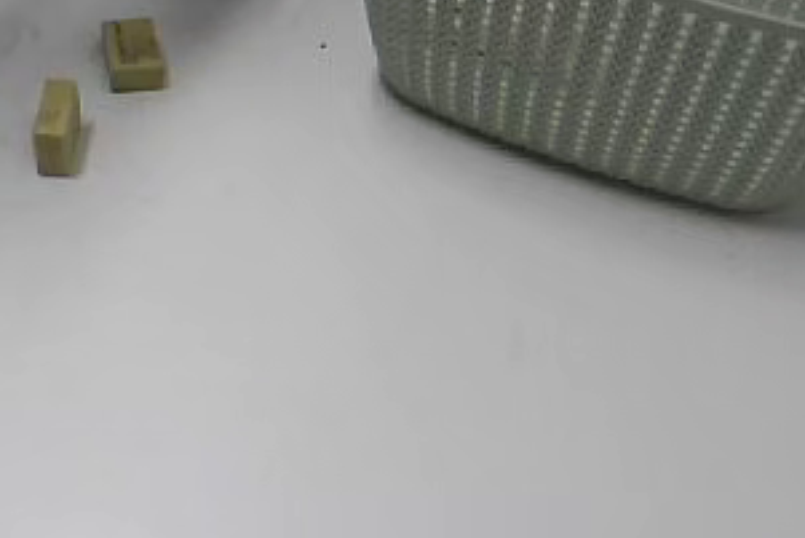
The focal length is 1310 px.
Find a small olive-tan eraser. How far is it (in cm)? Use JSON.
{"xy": [62, 97], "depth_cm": 48.6}
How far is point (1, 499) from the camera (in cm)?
39.9
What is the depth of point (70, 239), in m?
0.470
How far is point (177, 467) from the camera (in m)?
0.408
